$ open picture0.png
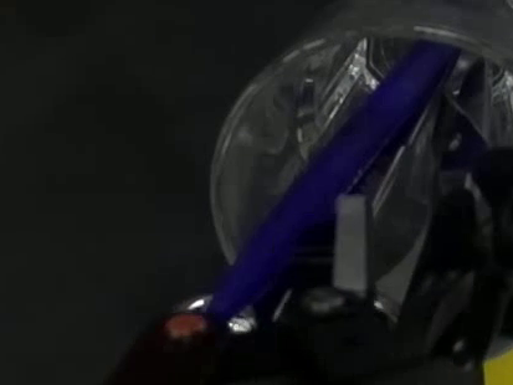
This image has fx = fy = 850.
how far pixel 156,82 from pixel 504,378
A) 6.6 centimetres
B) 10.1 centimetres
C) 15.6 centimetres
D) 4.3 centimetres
C) 15.6 centimetres
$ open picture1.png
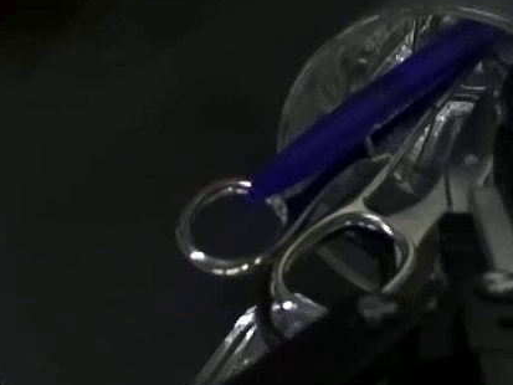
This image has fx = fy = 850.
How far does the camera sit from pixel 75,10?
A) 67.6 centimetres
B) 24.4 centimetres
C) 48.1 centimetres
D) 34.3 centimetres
D) 34.3 centimetres
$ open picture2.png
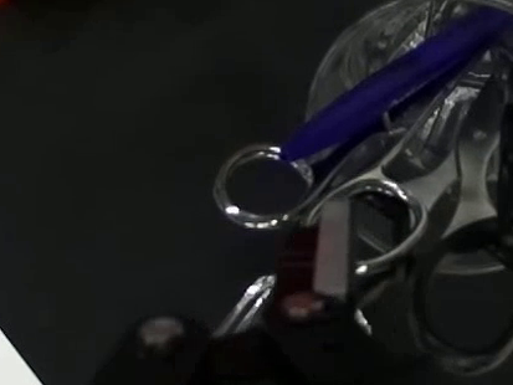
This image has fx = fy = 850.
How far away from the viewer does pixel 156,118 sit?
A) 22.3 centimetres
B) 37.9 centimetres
B) 37.9 centimetres
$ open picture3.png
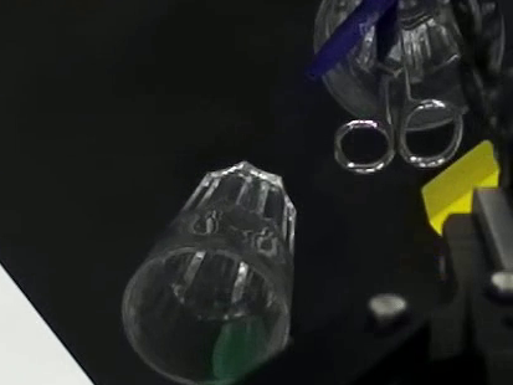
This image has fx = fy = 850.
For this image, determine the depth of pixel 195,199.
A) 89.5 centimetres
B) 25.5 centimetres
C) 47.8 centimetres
C) 47.8 centimetres
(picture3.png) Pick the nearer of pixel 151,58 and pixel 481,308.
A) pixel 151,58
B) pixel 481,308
B) pixel 481,308
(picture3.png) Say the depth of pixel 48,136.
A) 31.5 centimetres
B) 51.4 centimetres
B) 51.4 centimetres
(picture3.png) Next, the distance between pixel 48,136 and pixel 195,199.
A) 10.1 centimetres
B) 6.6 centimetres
A) 10.1 centimetres
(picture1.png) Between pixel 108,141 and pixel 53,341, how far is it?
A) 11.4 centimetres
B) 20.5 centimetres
A) 11.4 centimetres
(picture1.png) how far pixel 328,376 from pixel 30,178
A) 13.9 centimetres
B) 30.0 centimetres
B) 30.0 centimetres
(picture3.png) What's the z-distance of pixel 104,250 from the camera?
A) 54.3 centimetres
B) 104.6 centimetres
A) 54.3 centimetres
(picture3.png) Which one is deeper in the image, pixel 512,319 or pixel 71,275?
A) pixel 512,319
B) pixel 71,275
B) pixel 71,275
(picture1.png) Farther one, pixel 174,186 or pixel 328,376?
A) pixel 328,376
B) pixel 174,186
B) pixel 174,186
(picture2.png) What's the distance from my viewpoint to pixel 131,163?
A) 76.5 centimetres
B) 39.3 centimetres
B) 39.3 centimetres
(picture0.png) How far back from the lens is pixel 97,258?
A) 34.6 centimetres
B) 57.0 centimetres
A) 34.6 centimetres
